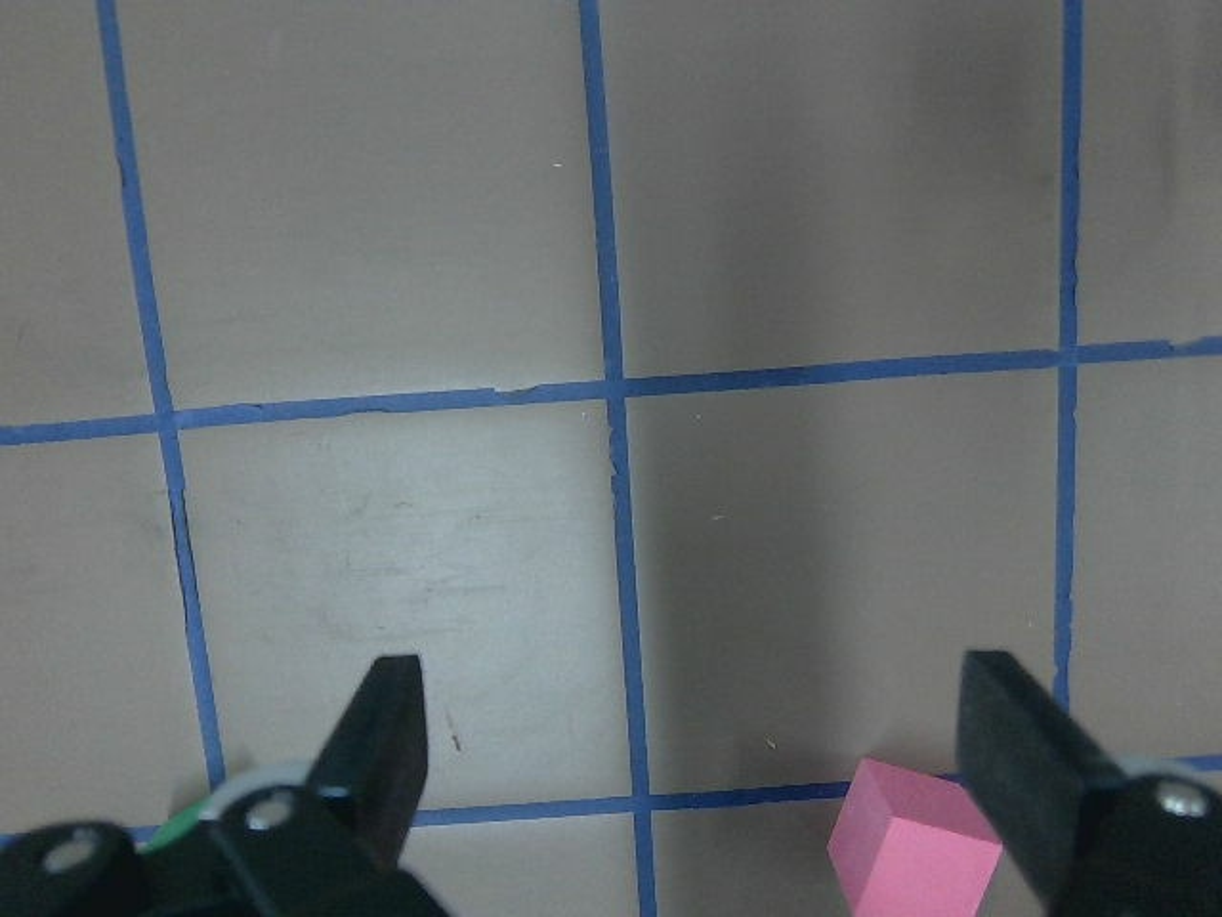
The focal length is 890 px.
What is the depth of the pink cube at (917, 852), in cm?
45.6
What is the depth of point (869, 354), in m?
0.469
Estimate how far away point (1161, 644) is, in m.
0.495
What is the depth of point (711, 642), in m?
0.494
